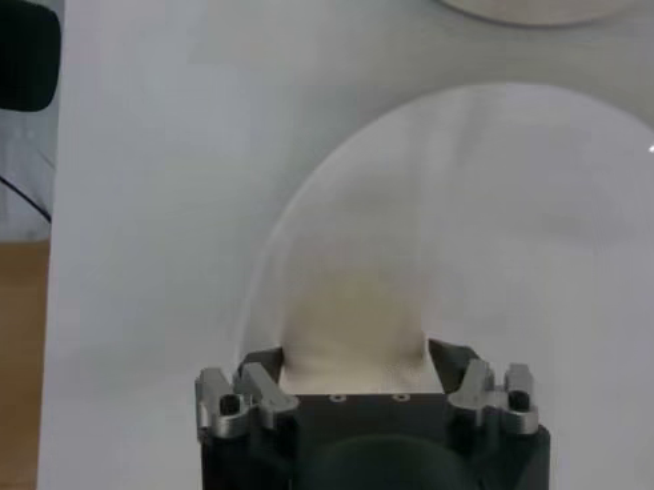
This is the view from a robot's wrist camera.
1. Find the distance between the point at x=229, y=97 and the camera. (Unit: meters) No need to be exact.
about 0.25 m
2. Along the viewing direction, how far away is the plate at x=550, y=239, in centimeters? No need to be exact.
about 27 cm
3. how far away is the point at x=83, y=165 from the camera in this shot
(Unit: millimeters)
about 243 mm
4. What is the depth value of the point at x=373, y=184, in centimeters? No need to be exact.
about 24 cm
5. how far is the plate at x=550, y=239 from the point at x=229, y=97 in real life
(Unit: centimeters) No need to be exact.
about 21 cm
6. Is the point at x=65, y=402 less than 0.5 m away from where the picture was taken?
yes
